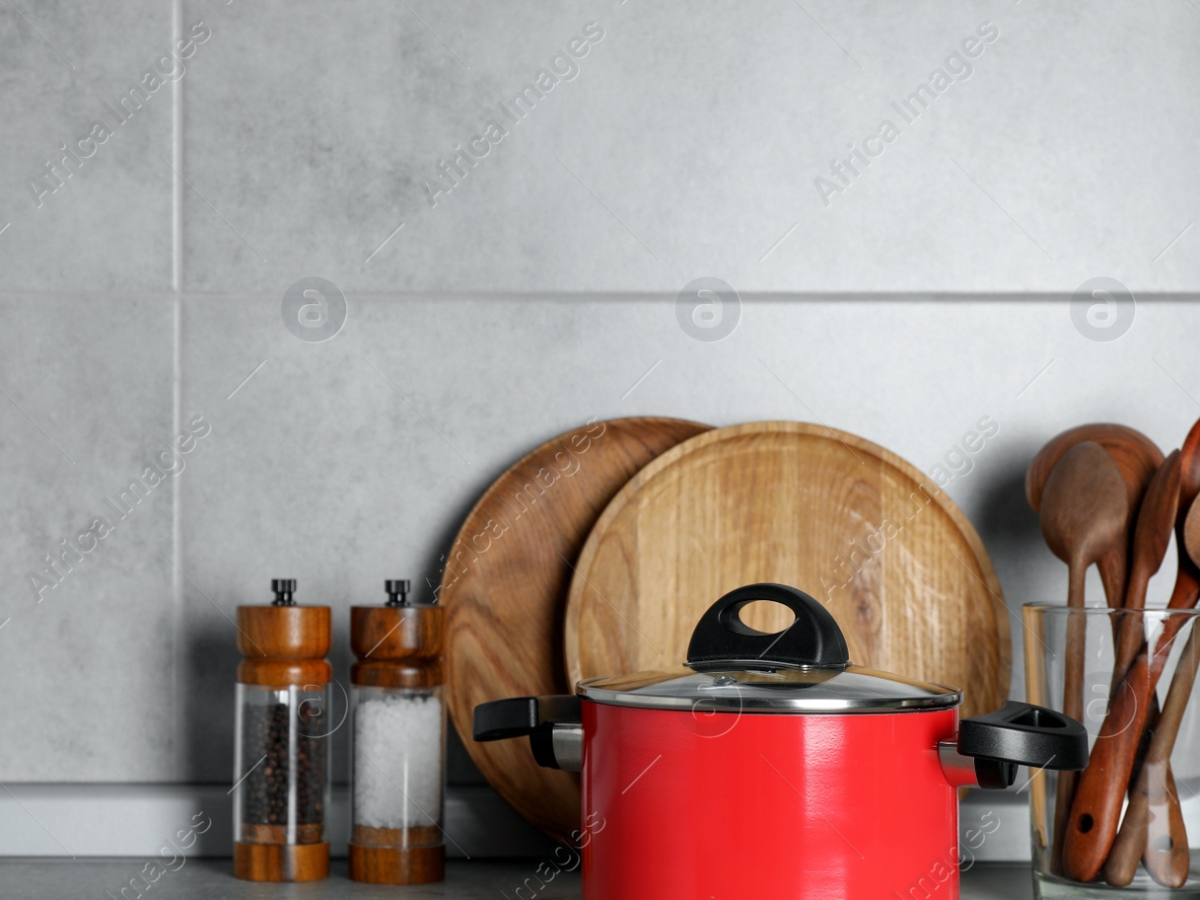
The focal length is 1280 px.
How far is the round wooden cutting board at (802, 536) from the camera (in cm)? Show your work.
Edges: (570, 583), (1010, 617)
Actual span parallel to the image plane ≈ 34.9 cm
Span in the image = √((1010 − 570)² + (617 − 583)²) = 441 px
Depth = focal length × actual span ÷ span in the image = 1280 × 34.9 ÷ 441 = 101.3 cm
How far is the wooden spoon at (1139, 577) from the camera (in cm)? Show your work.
Edges: (1175, 451), (1113, 687)
Actual span parallel to the image plane ≈ 17.3 cm
Span in the image = √((1175 − 1113)² + (687 − 451)²) = 244 px
Depth = focal length × actual span ÷ span in the image = 1280 × 17.3 ÷ 244 = 90.8 cm
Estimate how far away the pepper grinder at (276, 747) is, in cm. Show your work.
Edges: (286, 577), (280, 880)
Actual span parallel to the image plane ≈ 22.6 cm
Span in the image = √((286 − 280)² + (880 − 577)²) = 303 px
Depth = focal length × actual span ÷ span in the image = 1280 × 22.6 ÷ 303 = 95.5 cm
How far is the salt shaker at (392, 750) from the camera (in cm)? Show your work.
Edges: (399, 578), (397, 883)
Actual span parallel to the image plane ≈ 22.6 cm
Span in the image = √((399 − 397)² + (883 − 578)²) = 305 px
Depth = focal length × actual span ÷ span in the image = 1280 × 22.6 ÷ 305 = 94.8 cm
